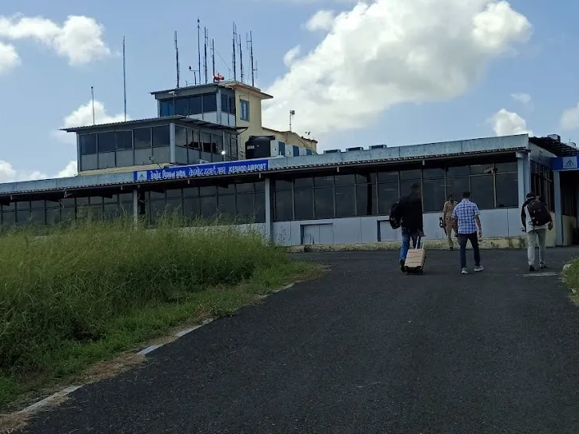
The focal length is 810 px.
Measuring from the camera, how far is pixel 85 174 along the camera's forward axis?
4238cm

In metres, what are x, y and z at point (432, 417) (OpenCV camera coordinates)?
(1.01, 1.42, 5.68)

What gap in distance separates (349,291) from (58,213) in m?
29.2

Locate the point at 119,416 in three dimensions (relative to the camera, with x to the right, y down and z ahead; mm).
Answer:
(-1286, 1520, 6263)

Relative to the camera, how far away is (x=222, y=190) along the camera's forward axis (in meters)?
35.4

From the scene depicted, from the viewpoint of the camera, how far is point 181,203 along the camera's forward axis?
118 ft

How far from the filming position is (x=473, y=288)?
41.8ft

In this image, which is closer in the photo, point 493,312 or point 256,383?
point 256,383

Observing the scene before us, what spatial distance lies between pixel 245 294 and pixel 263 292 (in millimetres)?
672

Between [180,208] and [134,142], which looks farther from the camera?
[134,142]

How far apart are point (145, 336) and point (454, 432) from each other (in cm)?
505

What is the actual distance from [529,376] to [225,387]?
2604 mm

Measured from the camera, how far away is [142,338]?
947 cm

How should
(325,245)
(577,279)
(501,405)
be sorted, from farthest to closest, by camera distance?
(325,245)
(577,279)
(501,405)

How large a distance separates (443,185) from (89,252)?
20696 millimetres

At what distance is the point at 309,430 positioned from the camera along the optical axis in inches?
219

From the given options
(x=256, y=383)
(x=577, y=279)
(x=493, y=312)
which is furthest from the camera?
(x=577, y=279)

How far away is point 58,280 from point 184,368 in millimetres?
2706

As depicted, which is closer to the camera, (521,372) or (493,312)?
(521,372)

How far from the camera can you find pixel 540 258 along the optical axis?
16.0m

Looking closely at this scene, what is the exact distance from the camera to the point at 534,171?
97.7ft

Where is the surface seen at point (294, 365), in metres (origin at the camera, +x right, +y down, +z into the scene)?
(0.05, 1.40, 7.63)

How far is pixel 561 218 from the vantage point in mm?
31782
